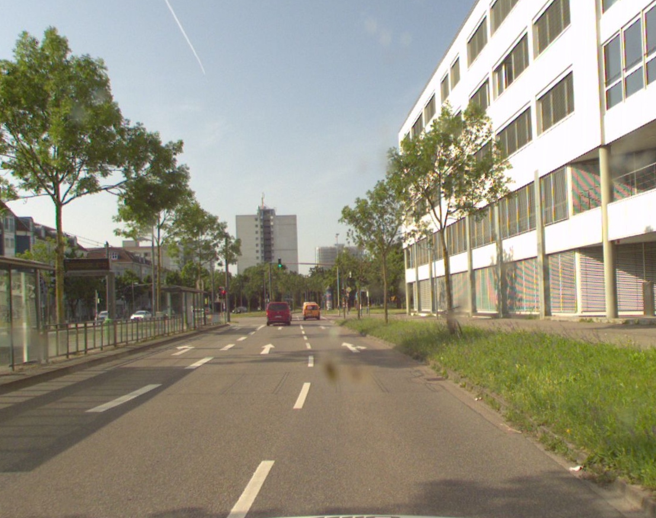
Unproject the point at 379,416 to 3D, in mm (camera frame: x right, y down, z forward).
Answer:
(719, 2147, 7738)

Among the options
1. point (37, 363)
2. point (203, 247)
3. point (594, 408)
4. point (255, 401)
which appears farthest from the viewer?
point (203, 247)

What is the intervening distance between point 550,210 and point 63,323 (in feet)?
67.4

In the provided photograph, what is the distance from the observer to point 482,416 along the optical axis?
25.0 ft

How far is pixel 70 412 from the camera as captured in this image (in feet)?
27.4

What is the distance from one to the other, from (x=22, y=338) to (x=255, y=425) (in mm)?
9490

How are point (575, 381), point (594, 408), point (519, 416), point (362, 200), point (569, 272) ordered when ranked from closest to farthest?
point (594, 408), point (519, 416), point (575, 381), point (569, 272), point (362, 200)

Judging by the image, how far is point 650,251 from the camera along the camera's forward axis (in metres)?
26.5

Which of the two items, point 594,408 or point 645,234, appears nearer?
point 594,408

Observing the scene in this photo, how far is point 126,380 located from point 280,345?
1045cm

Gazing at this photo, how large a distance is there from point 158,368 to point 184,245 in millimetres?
29420

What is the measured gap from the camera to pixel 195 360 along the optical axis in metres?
16.6

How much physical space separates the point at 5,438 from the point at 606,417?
6840mm

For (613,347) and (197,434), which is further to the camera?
(613,347)

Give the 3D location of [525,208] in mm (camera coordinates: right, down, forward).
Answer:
(10145, -2483, 29200)

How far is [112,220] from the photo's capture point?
2808 cm

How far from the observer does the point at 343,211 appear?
100ft

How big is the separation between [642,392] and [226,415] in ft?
18.1

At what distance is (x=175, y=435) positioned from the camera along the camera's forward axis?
22.7 feet

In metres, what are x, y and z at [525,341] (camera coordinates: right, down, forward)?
(4.65, 1.92, 13.21)

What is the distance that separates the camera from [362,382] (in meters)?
11.3

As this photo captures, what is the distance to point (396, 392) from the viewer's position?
9.99m

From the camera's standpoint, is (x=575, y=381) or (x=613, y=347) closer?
(x=575, y=381)
